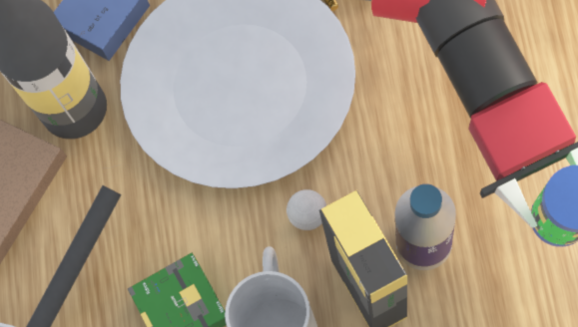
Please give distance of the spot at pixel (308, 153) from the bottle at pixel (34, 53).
12 inches

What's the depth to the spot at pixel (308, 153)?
46 inches

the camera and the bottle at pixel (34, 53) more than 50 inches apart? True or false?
False

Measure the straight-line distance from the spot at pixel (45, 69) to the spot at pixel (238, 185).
9 inches

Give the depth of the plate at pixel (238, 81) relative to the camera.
48 inches

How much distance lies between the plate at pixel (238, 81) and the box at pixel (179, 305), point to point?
11 inches

